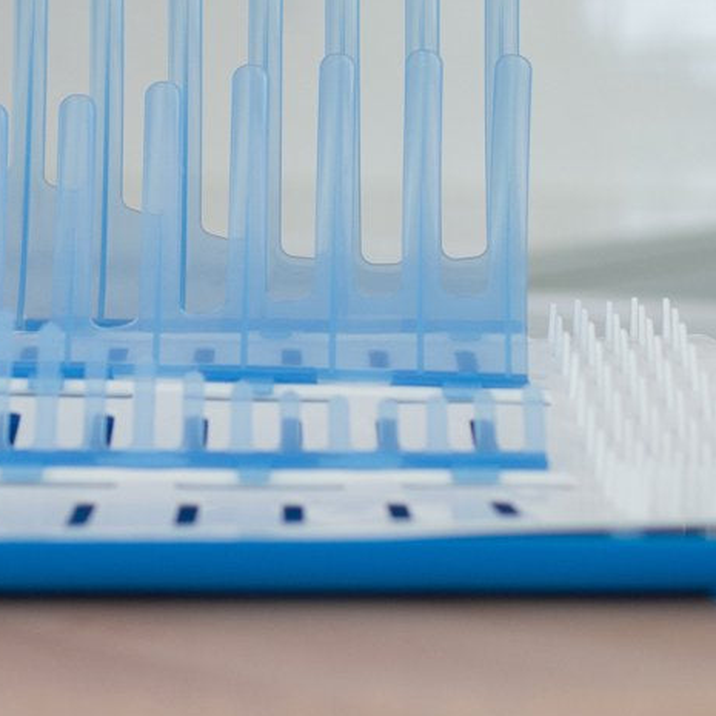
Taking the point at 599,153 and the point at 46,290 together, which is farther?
the point at 599,153

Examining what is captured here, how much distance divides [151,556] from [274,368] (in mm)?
106

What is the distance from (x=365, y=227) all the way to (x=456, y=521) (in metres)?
1.43

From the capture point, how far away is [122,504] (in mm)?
473

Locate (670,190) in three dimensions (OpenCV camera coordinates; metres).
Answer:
(0.37, -0.20, 2.30)

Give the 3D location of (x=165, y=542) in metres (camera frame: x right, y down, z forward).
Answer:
(-0.04, 0.04, 0.45)

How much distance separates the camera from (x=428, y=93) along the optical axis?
526mm

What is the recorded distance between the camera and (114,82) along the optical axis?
575 mm

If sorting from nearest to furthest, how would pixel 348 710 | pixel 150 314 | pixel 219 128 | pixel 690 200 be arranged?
1. pixel 348 710
2. pixel 150 314
3. pixel 690 200
4. pixel 219 128

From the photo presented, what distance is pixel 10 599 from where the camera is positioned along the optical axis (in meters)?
0.47

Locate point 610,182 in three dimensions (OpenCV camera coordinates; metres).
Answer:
(0.30, -0.21, 2.35)

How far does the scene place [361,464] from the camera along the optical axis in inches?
19.1

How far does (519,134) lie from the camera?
1.74ft

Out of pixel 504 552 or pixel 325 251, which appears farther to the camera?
pixel 325 251

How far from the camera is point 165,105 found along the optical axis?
52cm

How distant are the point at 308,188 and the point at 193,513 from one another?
2042 mm

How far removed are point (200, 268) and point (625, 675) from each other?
0.22 m

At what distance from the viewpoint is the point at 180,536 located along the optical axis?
452mm

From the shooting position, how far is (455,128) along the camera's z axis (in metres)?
2.57

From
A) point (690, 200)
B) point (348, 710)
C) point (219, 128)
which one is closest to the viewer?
point (348, 710)

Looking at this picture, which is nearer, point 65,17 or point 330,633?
point 330,633

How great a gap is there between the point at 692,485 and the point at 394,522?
0.07m

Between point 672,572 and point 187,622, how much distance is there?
0.11 m
